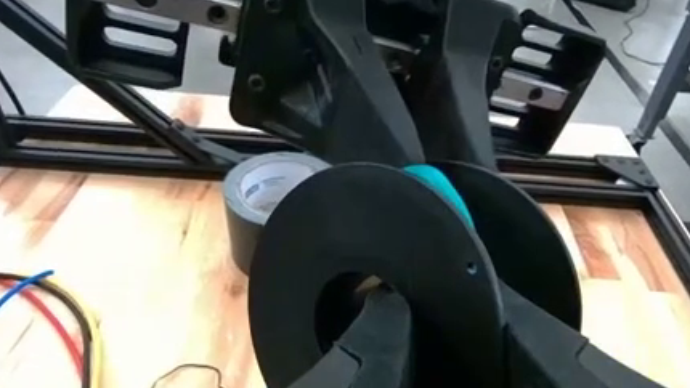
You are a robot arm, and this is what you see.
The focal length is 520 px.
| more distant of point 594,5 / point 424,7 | point 594,5 |
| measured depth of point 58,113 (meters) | 0.67 |
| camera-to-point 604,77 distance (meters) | 2.76 |
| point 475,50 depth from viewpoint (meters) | 0.16 |
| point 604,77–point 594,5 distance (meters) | 1.23 |
